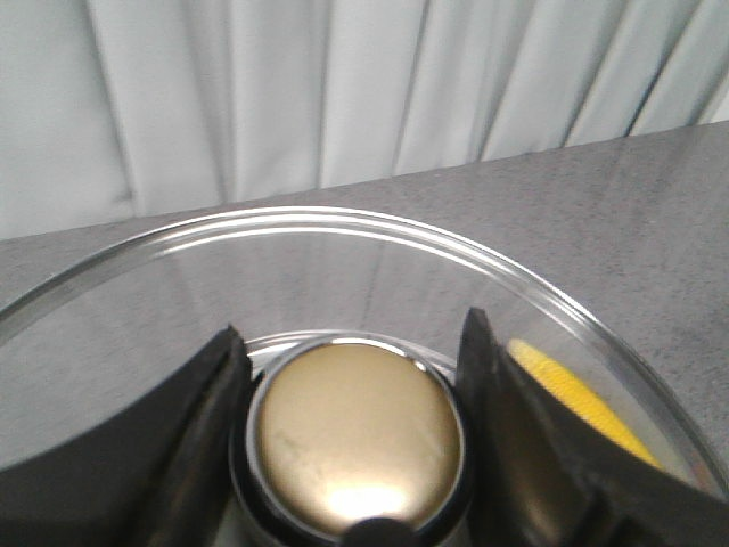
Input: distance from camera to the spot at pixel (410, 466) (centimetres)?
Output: About 9.4 centimetres
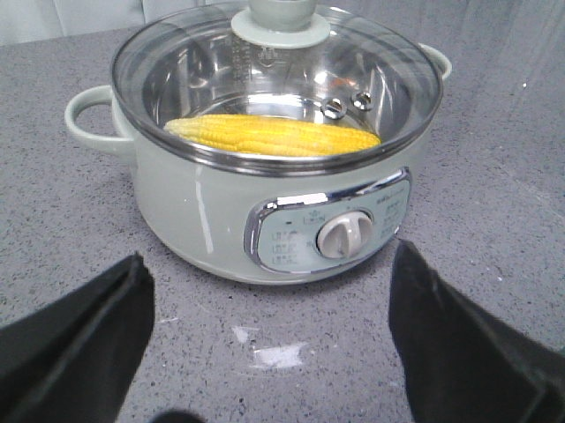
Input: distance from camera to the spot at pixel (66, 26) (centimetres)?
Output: About 63.0 centimetres
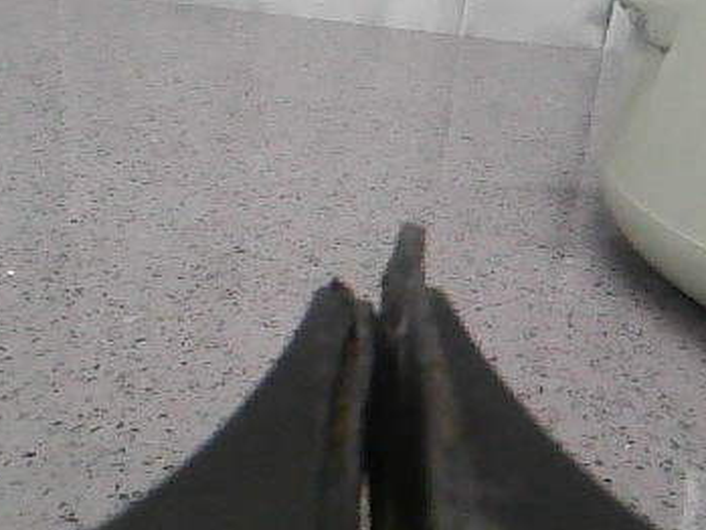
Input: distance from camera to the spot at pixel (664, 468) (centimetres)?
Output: About 28.2 centimetres
